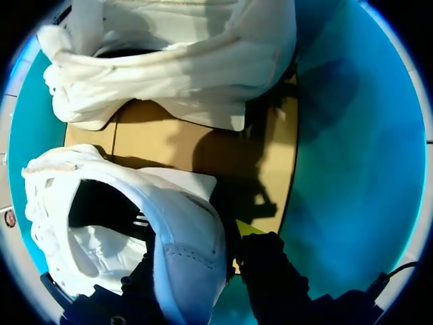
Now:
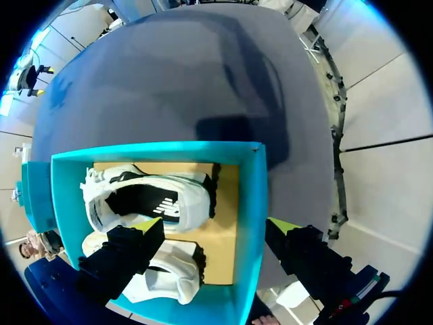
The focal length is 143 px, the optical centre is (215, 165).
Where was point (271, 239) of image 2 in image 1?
on the gripper
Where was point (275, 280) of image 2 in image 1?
hidden
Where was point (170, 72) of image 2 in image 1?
out of view
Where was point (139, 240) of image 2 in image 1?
on the gripper
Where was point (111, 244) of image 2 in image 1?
on the gripper
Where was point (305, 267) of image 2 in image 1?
on the gripper
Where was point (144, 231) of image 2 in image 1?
on the gripper
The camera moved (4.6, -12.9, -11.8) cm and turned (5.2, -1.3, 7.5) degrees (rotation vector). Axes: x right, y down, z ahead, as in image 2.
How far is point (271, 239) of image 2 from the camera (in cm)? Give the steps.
In image 1: it moves with the camera, so can't triangulate
Depth ≈ 9.0 cm
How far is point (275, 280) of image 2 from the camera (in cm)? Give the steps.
In image 1: hidden, so can't triangulate
Depth ≈ 25.1 cm
